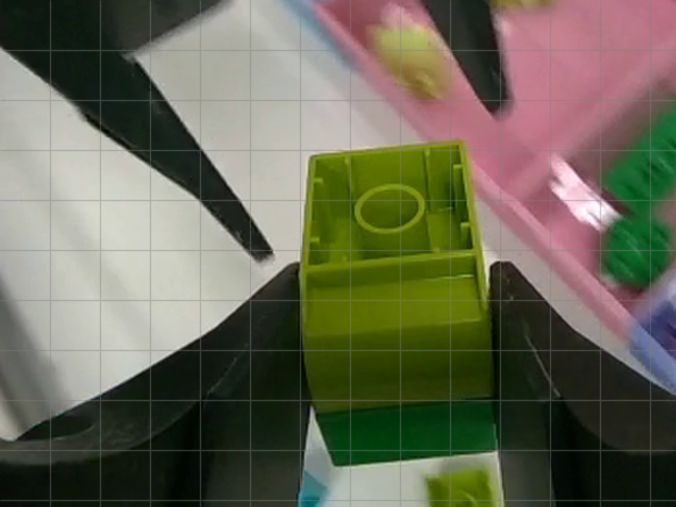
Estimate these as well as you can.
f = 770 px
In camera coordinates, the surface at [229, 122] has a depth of 47.4 centimetres.
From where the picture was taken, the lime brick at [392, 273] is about 13.4 centimetres away.
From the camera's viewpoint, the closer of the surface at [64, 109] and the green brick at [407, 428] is the green brick at [407, 428].
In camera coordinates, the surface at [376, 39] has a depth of 40.0 centimetres.
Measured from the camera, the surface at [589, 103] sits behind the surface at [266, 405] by 29.5 centimetres.
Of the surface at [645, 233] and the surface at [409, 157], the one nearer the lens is the surface at [409, 157].
